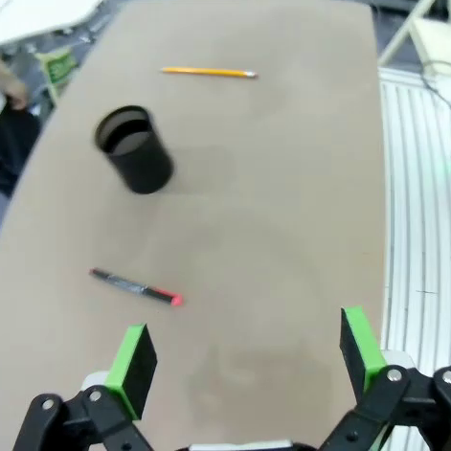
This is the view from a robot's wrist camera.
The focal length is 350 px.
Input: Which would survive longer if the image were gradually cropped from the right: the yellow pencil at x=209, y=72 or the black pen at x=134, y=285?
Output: the black pen
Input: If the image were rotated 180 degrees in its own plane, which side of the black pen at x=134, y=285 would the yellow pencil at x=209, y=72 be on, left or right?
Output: left
